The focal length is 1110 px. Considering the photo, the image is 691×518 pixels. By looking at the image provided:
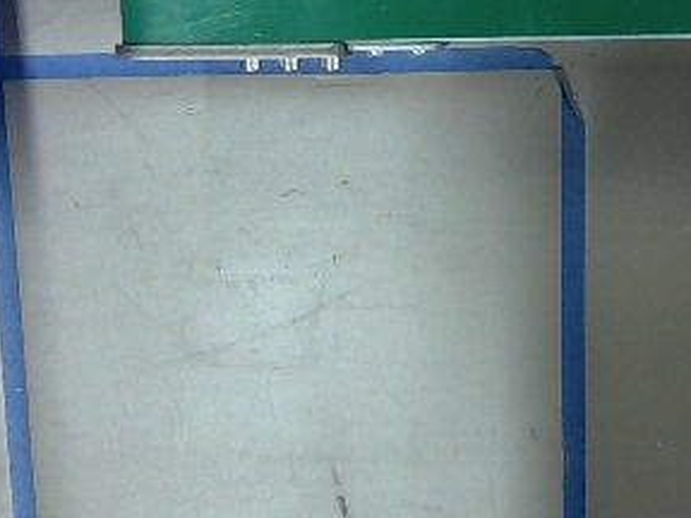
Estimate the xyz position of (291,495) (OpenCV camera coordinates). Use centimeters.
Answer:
(-2.2, 10.3, 50.3)

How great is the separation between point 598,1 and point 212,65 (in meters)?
0.170

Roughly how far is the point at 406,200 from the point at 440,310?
0.050 metres

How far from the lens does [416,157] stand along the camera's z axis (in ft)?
1.521

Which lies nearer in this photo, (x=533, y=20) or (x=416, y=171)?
(x=533, y=20)

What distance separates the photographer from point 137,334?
49.5cm

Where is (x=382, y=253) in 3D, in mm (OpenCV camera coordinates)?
(16, -3, 474)

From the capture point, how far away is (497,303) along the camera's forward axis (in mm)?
473

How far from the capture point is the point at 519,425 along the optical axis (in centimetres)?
48.4

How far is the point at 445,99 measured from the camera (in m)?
0.457

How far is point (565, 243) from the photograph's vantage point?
464 millimetres

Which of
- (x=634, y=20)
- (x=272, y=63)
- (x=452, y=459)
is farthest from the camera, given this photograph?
(x=452, y=459)

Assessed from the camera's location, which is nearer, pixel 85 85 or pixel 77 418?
pixel 85 85

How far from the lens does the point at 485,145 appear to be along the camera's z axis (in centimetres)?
45.9

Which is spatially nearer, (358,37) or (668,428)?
(358,37)

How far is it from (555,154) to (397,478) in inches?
6.22

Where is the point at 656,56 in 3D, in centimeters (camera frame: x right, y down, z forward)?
(12.7, -8.3, 44.2)

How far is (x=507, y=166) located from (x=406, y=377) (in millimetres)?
101

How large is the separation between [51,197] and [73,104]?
1.60 inches

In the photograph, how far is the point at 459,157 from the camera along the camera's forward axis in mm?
461

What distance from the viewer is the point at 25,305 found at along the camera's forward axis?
49.8 cm

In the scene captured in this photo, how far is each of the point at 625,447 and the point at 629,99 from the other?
15.2 cm

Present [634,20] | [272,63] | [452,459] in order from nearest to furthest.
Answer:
[634,20], [272,63], [452,459]
